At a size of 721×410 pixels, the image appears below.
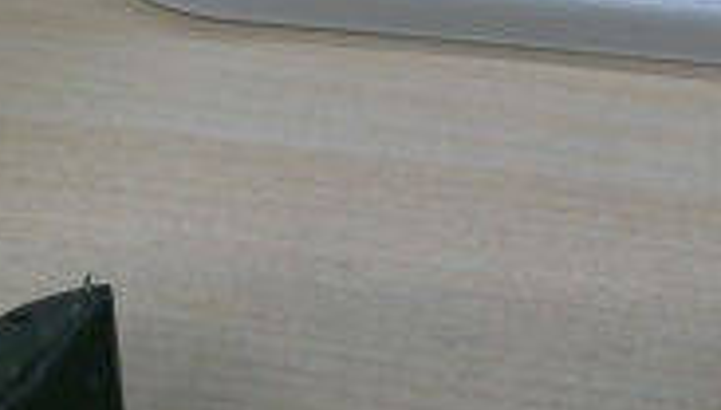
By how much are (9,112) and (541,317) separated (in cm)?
8.3

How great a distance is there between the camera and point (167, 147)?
126 millimetres

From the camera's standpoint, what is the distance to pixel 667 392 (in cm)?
10.2

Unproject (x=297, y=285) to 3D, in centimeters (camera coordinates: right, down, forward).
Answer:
(-0.8, 1.1, 11.2)

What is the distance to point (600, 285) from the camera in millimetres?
110

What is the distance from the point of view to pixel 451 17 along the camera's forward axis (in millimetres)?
131

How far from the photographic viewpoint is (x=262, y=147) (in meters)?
0.12

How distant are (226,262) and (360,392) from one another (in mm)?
26

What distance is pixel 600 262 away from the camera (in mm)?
112

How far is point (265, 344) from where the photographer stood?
0.353 ft

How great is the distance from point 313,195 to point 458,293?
2.5cm

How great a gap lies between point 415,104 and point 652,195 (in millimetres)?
36

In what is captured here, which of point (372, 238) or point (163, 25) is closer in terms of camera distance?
point (372, 238)

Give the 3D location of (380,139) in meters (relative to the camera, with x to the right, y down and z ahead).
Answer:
(0.003, -0.009, 0.125)

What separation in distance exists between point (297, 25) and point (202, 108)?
0.02 m

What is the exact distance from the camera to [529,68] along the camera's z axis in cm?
13.1

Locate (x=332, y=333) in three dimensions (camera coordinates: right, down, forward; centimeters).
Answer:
(-0.3, 1.6, 10.8)

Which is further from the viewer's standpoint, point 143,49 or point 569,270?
point 143,49

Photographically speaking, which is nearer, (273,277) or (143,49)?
(273,277)

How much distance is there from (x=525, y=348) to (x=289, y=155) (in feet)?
0.14

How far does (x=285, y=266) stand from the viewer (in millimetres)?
114
